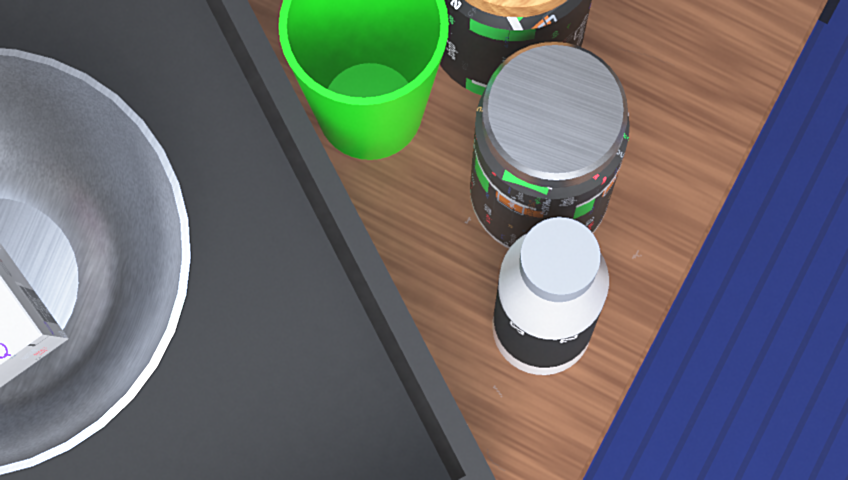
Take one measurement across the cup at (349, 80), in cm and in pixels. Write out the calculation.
Physical span ≈ 5.4 cm
Endpoints: (297, 80), (433, 80)
Span in the image = 433 - 297 = 136 px
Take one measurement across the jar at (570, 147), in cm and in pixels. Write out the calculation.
Physical span ≈ 5.9 cm
Endpoints: (474, 140), (624, 152)
Span in the image = √((624 - 474)² + (152 - 140)²) = 150 px
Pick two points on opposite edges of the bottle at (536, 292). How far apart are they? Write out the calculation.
Physical span ≈ 4.1 cm
Endpoints: (498, 285), (602, 306)
Span in the image = √((602 - 498)² + (306 - 285)²) = 106 px
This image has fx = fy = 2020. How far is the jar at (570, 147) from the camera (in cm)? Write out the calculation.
Depth = focal length · physical span / span in the image = 2020 · 5.9 / 150 = 79.5 cm
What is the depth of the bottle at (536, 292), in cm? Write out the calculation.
Depth = focal length · physical span / span in the image = 2020 · 4.1 / 106 = 78.1 cm
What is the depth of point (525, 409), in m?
0.869
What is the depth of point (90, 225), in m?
0.881
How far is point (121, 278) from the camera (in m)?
0.869
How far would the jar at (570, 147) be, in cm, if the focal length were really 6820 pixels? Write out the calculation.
Depth = focal length · physical span / span in the image = 6820 · 5.9 / 150 = 268.3 cm
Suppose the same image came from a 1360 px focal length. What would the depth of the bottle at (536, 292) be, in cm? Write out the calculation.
Depth = focal length · physical span / span in the image = 1360 · 4.1 / 106 = 52.6 cm
